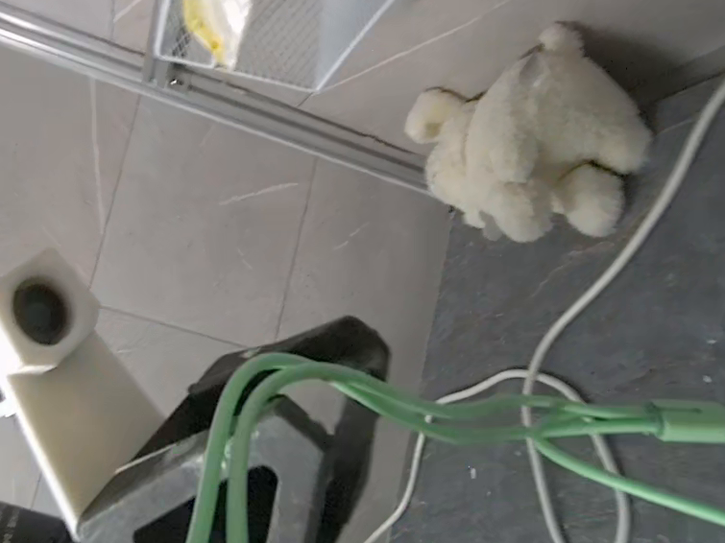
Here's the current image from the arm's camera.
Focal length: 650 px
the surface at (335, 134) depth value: 89cm.
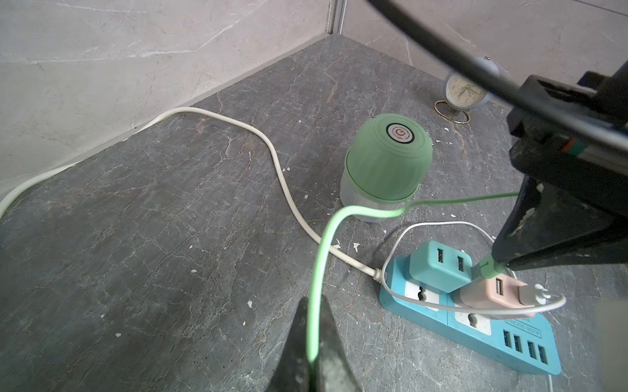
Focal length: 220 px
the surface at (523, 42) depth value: 47cm.
